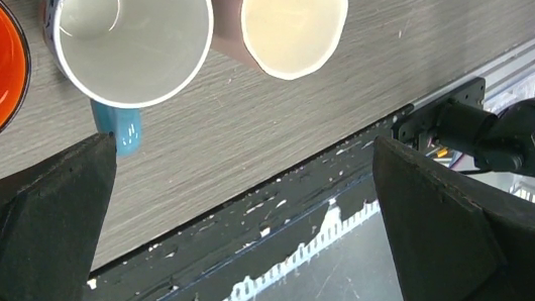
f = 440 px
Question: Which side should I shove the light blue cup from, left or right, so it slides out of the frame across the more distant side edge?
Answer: left

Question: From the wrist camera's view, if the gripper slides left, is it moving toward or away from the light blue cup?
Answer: toward

